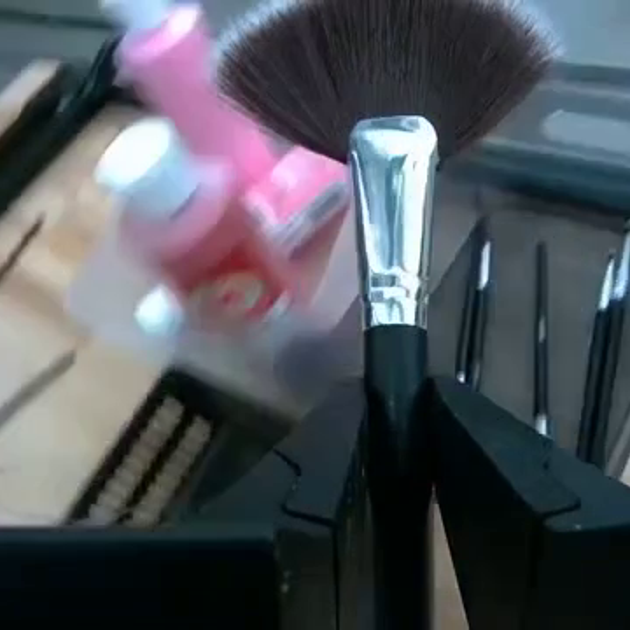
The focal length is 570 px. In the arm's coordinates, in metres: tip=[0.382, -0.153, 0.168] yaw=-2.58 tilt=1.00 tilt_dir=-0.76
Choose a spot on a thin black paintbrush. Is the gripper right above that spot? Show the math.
Thin black paintbrush: at (541, 261)
Spot straight below the gripper: (407, 409)
Offset right in the image ≈ 0.036 m
Offset up in the image ≈ 0.160 m
Image right, in the arm's axes = (cos(yaw), sin(yaw)) = (cos(-2.58), sin(-2.58)) = (-0.846, -0.533)
Image up, in the arm's axes = (-sin(yaw), cos(yaw)) = (0.533, -0.846)
Move = offset right × image right + offset up × image up = 0.036 × (-0.846, -0.533) + 0.160 × (0.533, -0.846) = (0.055, -0.155) m
Target = tip + move = (0.382, -0.153) + (0.055, -0.155) = (0.437, -0.308) m
Length of the move = √(0.055² + (-0.155)²) = 0.164 m
Lined up (within 0.02 m)? 0.164 ≥ 0.02, so no
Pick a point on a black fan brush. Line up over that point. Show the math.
Black fan brush: at (382, 79)
Spot straight below the gripper: (407, 409)
Offset right in the image ≈ 0.005 m (measured in the arm's xy plane; from this camera angle, the point appears left of the landing spot)
Offset up in the image ≈ 0.065 m
Image right, in the arm's axes = (cos(yaw), sin(yaw)) = (cos(-2.58), sin(-2.58)) = (-0.846, -0.533)
Image up, in the arm's axes = (-sin(yaw), cos(yaw)) = (0.533, -0.846)
Move = offset right × image right + offset up × image up = 0.005 × (-0.846, -0.533) + 0.065 × (0.533, -0.846) = (0.030, -0.058) m
Target = tip + move = (0.382, -0.153) + (0.030, -0.058) = (0.412, -0.211) m
Length of the move = √(0.030² + (-0.058)²) = 0.065 m
Lined up already (within 0.02 m)? 0.065 ≥ 0.02, so no
